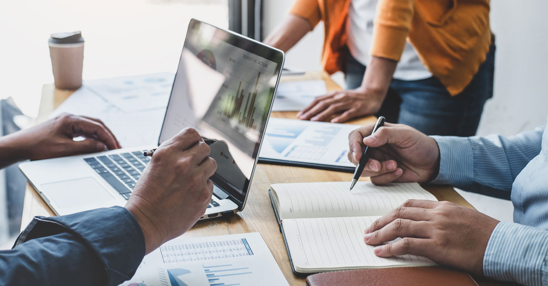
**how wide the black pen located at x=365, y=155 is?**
about 9mm

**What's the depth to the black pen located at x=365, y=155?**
about 1029mm

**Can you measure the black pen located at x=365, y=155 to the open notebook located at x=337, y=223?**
about 151mm

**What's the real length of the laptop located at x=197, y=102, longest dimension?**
about 372mm

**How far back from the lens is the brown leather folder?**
about 819mm

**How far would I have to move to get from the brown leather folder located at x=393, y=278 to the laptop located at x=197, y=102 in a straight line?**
about 402mm

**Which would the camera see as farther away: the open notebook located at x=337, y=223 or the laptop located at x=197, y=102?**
the laptop

